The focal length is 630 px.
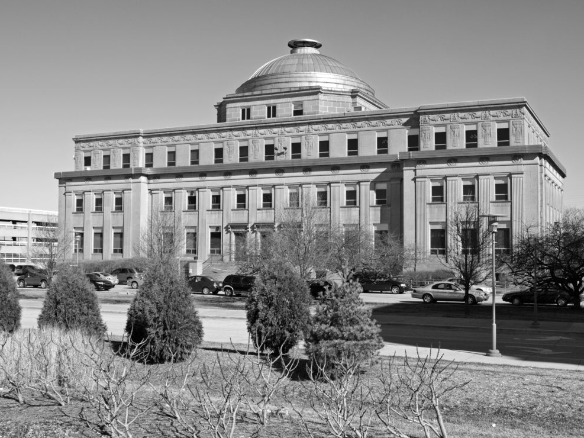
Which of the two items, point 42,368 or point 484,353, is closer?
point 42,368

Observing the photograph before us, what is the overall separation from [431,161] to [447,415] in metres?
51.6

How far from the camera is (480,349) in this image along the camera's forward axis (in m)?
20.2

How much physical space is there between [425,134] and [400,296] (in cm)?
1990

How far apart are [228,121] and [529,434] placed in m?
67.6

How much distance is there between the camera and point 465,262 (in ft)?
105

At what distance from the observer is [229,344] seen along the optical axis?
63.9ft

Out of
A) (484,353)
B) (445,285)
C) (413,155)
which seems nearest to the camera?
(484,353)

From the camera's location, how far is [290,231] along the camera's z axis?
139 feet

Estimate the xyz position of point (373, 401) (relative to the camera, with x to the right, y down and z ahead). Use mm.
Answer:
(1027, 2296, 7964)

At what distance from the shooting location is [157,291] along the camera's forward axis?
15.2 metres

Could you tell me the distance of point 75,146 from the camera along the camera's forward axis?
78137 mm

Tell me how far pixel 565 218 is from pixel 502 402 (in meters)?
51.1

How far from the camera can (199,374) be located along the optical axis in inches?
563

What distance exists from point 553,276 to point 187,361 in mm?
25137

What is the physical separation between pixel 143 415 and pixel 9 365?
3713mm

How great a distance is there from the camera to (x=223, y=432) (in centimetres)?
885

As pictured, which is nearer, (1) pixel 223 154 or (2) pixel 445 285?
(2) pixel 445 285

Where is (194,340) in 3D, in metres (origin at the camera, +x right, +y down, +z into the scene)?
(-2.35, 2.93, 15.31)

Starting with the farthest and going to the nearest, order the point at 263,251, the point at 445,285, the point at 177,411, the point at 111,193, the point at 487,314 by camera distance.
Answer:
the point at 111,193 > the point at 263,251 > the point at 445,285 > the point at 487,314 > the point at 177,411

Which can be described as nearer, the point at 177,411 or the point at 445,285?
the point at 177,411

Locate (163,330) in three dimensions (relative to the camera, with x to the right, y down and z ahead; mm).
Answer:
(-3029, 2630, 14939)

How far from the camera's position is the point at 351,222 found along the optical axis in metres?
64.2
